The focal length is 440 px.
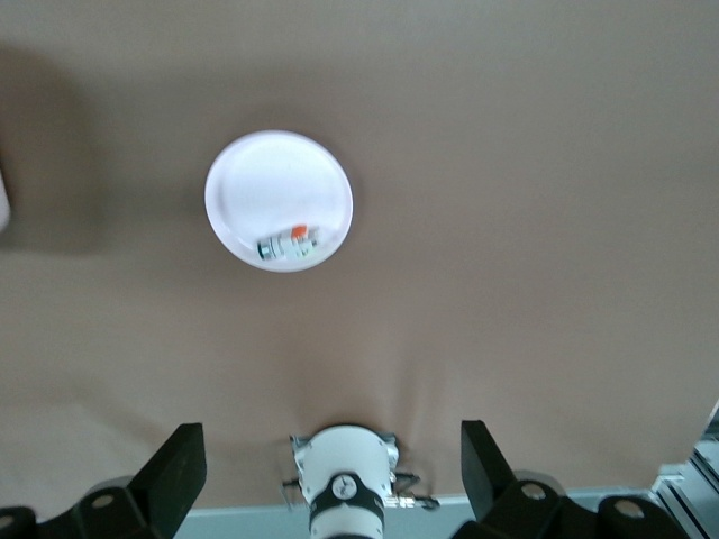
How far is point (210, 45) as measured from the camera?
1.556ft

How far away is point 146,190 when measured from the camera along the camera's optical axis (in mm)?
551

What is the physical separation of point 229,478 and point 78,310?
16.87 inches

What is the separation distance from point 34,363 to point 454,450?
0.730m

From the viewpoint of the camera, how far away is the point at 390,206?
573 millimetres

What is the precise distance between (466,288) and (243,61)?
0.416m

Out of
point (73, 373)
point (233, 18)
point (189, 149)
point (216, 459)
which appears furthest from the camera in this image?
point (216, 459)

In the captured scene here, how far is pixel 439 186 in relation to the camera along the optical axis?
56.2cm

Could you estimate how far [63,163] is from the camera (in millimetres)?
531

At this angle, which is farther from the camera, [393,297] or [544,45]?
[393,297]

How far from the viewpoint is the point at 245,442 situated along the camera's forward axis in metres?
0.784

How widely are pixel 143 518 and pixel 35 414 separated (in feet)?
2.728

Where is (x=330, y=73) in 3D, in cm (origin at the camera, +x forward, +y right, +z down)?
(49.2, -3.5, -22.5)

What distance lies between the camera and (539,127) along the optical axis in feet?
1.733

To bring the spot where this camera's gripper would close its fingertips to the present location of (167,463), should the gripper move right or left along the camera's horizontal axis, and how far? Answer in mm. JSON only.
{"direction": "left", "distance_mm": 44}

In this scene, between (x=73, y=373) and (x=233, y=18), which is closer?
(x=233, y=18)

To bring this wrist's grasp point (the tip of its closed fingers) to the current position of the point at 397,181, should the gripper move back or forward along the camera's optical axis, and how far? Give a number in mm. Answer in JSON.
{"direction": "forward", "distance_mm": 393}

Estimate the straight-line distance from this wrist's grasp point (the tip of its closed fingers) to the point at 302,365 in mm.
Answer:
550

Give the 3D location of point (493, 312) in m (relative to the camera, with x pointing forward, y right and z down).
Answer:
(0.661, 0.200, 0.063)

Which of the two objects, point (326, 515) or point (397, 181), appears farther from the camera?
point (326, 515)

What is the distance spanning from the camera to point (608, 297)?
0.654 meters

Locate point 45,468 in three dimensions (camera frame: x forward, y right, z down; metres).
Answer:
(0.802, -0.589, 0.368)

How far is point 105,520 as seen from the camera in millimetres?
96

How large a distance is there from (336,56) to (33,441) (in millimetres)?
828

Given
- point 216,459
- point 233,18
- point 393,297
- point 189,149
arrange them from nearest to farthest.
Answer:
point 233,18, point 189,149, point 393,297, point 216,459

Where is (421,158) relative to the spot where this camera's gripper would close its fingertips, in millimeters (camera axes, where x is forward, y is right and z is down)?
(379, 86, -200)

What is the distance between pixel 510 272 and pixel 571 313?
0.132 metres
